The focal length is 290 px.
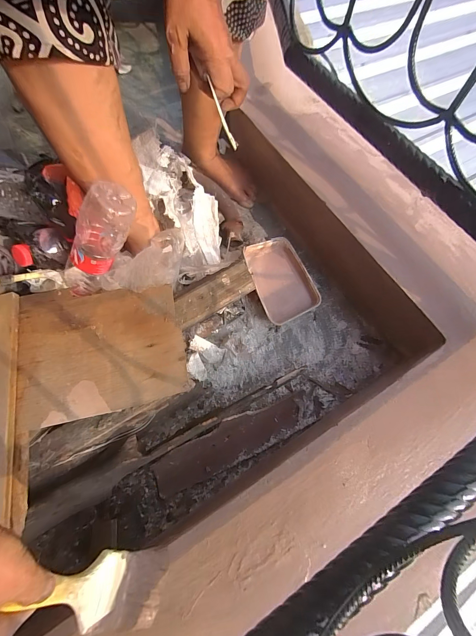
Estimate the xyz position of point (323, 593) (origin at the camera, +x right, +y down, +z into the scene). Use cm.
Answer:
(7.7, 25.0, 26.7)

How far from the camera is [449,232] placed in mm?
523

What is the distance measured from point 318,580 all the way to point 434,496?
0.14m

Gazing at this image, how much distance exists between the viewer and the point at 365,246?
51.1 centimetres

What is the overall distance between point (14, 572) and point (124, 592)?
16.1 centimetres

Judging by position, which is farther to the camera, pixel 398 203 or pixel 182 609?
pixel 398 203

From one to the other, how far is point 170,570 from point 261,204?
2.255ft

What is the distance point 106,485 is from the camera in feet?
1.37

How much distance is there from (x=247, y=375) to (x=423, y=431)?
0.28 meters

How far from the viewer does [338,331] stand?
0.58 meters

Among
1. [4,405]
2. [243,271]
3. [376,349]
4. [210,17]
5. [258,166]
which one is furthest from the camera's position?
[258,166]

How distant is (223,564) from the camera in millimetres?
337

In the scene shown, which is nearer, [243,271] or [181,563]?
[181,563]

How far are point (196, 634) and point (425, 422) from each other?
36.8cm

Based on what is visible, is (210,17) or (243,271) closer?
(210,17)

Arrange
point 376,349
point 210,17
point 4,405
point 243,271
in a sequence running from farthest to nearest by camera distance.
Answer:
1. point 376,349
2. point 243,271
3. point 4,405
4. point 210,17

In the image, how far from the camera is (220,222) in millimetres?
624

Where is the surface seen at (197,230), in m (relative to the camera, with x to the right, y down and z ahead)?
(-0.082, -0.177, 0.589)

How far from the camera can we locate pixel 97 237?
0.44 meters

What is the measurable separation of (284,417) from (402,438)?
18.5cm

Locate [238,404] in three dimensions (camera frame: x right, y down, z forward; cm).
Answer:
(0.0, 13.5, 45.9)

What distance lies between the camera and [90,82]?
32.5 centimetres

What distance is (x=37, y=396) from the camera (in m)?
0.40
